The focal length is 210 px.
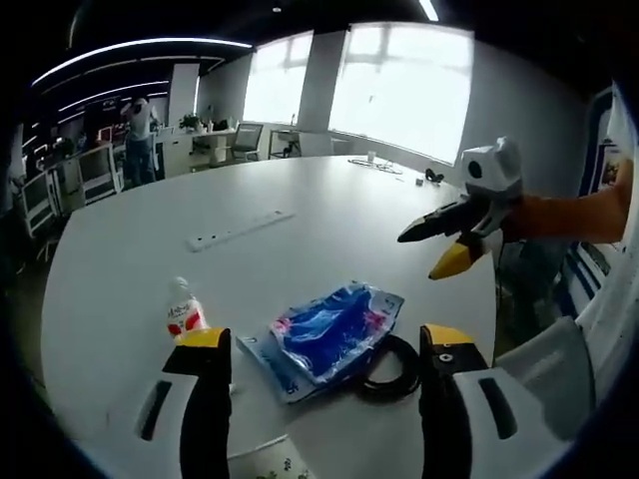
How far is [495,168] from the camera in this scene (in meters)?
0.170

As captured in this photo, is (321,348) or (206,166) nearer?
(321,348)

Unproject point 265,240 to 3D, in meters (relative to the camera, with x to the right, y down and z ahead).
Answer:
(-0.129, 0.006, 0.437)

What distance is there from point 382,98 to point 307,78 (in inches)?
50.98

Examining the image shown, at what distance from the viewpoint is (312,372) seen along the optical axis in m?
0.177

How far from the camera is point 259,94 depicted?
10.645ft

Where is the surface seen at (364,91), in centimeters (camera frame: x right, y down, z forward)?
(50.4, -188.0, 218.4)

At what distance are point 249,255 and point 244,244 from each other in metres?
0.040

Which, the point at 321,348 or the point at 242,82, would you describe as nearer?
the point at 321,348

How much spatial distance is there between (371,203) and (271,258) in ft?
1.589

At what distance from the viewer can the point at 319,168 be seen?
3.627 feet

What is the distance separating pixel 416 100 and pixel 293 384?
8.671 feet

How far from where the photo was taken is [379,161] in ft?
5.809

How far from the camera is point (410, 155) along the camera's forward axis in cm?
213.5

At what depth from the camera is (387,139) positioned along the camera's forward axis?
227.4 centimetres

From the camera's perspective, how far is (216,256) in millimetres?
363

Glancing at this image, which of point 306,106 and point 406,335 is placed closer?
point 406,335
